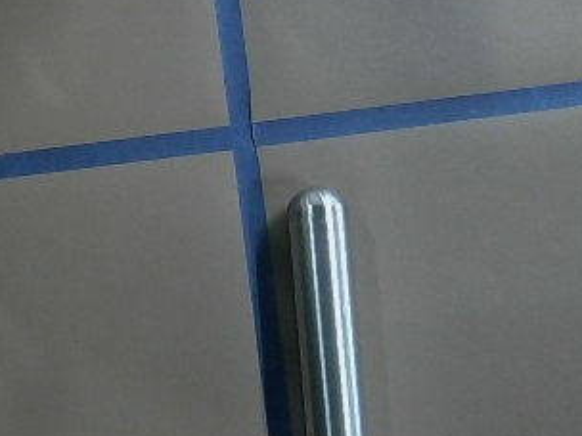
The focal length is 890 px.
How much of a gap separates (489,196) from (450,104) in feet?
0.13

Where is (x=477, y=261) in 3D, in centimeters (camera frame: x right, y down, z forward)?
(7.4, 1.8, 36.9)

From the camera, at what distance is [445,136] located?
0.37m

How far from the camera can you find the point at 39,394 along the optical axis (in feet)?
1.13

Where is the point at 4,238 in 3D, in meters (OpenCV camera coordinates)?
(-0.114, 0.008, 0.345)

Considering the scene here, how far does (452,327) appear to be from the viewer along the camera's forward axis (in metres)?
0.37

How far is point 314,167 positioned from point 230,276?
0.06 m

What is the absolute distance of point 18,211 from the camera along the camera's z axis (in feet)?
1.14

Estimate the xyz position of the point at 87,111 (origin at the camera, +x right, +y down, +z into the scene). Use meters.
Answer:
(-0.081, -0.043, 0.351)

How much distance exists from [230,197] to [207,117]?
3.3 cm

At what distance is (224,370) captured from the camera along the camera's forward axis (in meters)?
0.35

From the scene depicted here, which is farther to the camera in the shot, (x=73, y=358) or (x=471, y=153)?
(x=471, y=153)

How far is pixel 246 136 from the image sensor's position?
35.9 cm

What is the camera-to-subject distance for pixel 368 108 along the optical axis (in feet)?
1.20

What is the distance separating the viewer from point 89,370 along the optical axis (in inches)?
13.69

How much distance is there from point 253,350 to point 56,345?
0.08 meters

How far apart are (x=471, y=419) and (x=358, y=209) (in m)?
0.10

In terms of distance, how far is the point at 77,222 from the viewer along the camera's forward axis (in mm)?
349

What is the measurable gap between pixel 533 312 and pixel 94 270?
0.18m
